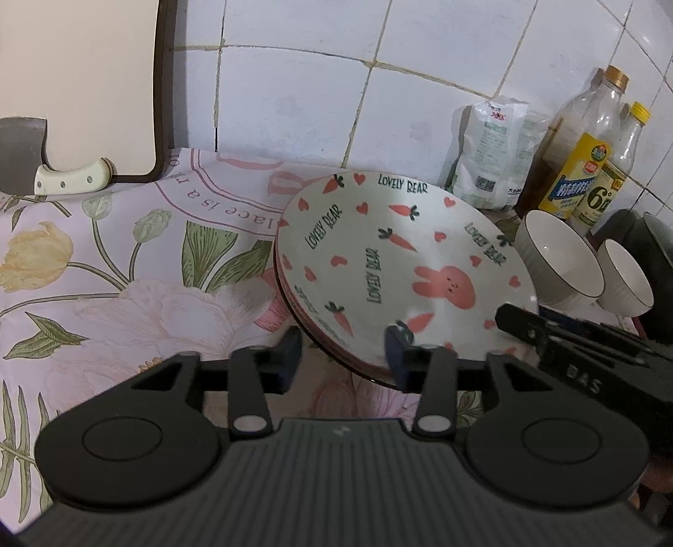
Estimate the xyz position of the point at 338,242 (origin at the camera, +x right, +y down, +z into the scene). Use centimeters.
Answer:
(0.0, -1.1, 20.8)

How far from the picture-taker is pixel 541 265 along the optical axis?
0.239m

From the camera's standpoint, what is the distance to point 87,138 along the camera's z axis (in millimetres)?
226

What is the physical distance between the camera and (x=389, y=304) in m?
0.195

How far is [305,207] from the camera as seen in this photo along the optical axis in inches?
8.05

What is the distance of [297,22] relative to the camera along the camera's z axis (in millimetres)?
231

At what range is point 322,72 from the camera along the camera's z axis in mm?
275

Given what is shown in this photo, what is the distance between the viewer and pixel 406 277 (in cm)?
21.6

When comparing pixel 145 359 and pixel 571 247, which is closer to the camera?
pixel 145 359

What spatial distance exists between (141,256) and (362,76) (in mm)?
267

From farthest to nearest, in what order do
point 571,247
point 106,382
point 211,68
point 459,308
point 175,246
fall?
1. point 571,247
2. point 211,68
3. point 175,246
4. point 459,308
5. point 106,382

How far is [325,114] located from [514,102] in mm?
214

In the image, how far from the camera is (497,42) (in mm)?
245

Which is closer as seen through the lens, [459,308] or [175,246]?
[459,308]

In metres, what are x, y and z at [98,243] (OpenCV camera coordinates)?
(-0.210, -0.013, 0.214)

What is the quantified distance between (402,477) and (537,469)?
0.027m

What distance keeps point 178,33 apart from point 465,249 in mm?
340

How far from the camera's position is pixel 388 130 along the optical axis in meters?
0.332

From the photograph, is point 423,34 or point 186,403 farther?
point 423,34

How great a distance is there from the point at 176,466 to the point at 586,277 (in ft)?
1.257

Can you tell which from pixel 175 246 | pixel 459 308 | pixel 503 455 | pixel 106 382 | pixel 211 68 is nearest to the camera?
pixel 503 455

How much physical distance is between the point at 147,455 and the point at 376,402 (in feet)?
0.546

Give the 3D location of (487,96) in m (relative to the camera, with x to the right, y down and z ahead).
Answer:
(0.171, -0.187, 0.297)
